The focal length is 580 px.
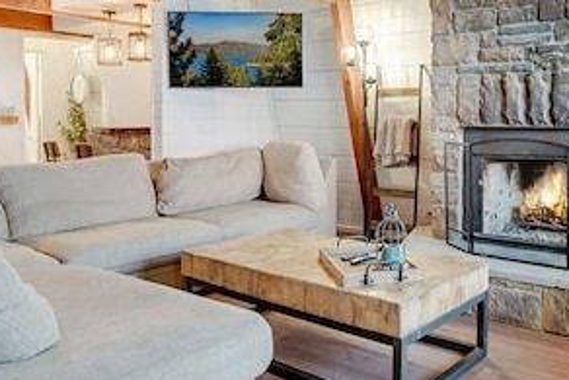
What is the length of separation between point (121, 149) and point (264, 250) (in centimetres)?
533

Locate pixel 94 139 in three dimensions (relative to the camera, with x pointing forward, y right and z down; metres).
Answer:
(8.29, -2.48, -0.73)

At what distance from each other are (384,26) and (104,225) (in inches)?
104

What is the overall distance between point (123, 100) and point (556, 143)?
5.91m

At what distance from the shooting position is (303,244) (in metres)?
3.10

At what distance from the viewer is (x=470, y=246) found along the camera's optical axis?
3570 mm

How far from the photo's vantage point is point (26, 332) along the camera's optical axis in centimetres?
175

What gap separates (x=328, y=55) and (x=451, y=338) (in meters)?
3.09

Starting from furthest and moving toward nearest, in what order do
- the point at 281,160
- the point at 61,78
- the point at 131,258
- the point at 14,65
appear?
the point at 61,78 → the point at 14,65 → the point at 281,160 → the point at 131,258

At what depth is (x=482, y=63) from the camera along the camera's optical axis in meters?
3.63

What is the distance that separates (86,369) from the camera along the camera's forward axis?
1.70 metres

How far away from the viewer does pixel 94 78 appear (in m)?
8.39

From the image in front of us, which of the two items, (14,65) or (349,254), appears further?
(14,65)

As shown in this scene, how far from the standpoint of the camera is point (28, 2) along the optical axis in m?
5.54

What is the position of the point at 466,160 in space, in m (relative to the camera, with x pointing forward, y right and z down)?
(3.79, 1.24, -0.20)

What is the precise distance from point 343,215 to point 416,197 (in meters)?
1.05

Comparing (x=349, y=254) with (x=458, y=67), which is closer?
(x=349, y=254)

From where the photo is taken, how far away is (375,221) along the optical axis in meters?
5.13

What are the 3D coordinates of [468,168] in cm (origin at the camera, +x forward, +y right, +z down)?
(378, 125, -14)

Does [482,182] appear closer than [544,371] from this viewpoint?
No

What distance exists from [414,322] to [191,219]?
6.92 feet

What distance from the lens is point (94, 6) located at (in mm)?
6561

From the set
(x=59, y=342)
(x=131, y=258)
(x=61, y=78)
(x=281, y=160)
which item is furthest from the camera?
(x=61, y=78)
